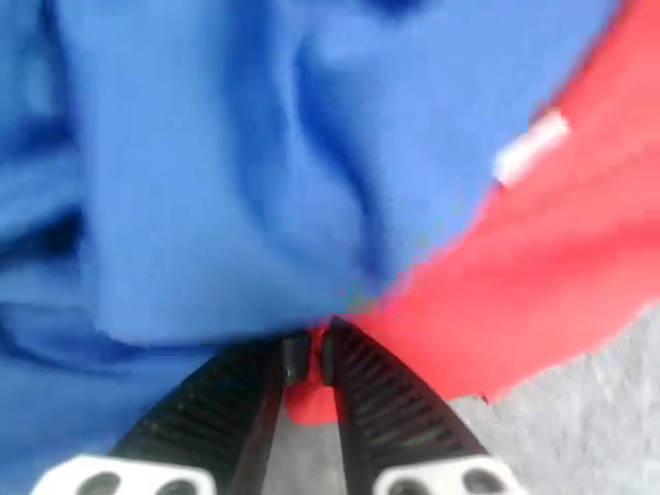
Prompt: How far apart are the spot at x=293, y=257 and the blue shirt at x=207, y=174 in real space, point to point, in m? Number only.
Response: 0.017

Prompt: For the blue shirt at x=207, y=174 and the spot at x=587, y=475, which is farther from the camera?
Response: spot at x=587, y=475

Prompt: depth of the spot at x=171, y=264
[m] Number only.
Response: 0.061

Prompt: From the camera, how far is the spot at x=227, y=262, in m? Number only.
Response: 0.064

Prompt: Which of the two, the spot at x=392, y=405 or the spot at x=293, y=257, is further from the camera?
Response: spot at x=392, y=405

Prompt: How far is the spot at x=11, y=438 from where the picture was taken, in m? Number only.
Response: 0.077

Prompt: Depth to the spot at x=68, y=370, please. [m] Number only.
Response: 0.083

